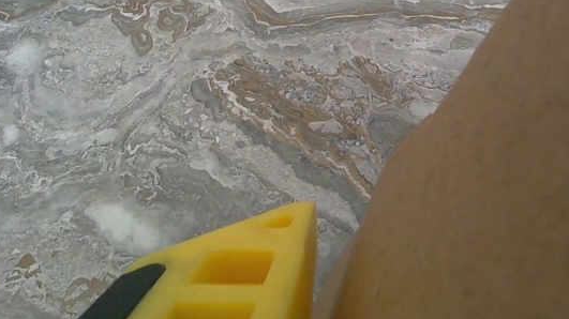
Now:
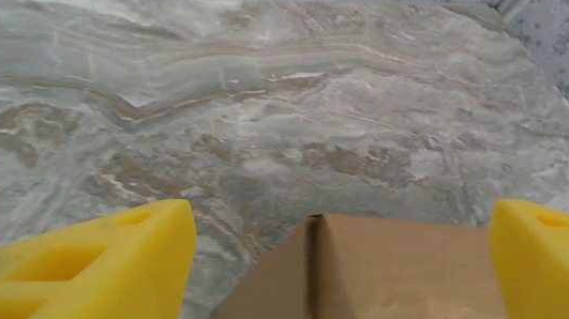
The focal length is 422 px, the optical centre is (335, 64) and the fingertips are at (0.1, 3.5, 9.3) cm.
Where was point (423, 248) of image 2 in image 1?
out of view
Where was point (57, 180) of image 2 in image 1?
[163, 75]
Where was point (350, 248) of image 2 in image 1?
out of view
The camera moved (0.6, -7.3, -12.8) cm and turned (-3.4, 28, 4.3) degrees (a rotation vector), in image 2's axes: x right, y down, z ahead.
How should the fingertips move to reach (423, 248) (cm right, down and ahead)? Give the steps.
Match in image 1: out of view, so can't triangulate
Estimated depth: about 17.2 cm
Right of the camera = (x - centre x) * depth / focal length = (423 - 335) * 17.2 / 422 = 3.6 cm
Down from the camera = (y - centre y) * depth / focal length = (248 - 64) * 17.2 / 422 = 7.5 cm
Offset = (right, down, depth) - fingertips = (3.6, 7.5, 17.2) - (0.1, 3.5, 9.3) = (3.5, 4.0, 7.9) cm
Would closing now pinch that exact spot? no
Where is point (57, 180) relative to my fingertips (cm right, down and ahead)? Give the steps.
Match in image 1: (163, 75)
Lens distortion: small
With the camera's turn undone = (163, 75) rotated by (3.4, -28, -4.3) degrees = (-169, 77)
Shift in x = -169 - 57 = -226 px
Pixels from centre = -169 - 335 = -504 px
Depth = (focal length * move right - pixels from centre * move ahead) / shift = (422 * 0.6 - (-504) * (-12.8)) / (-226) = (253.2 - 6451.2) / (-226) = -6198 / (-226) = 27.4 cm
Right of the camera: about -18.3 cm
Down from the camera: about 7.6 cm
Offset = (right, down, depth) - fingertips = (-18.3, 7.6, 27.4) - (0.1, 3.5, 9.3) = (-18.4, 4.1, 18.1) cm
Would closing now pinch that exact spot? no
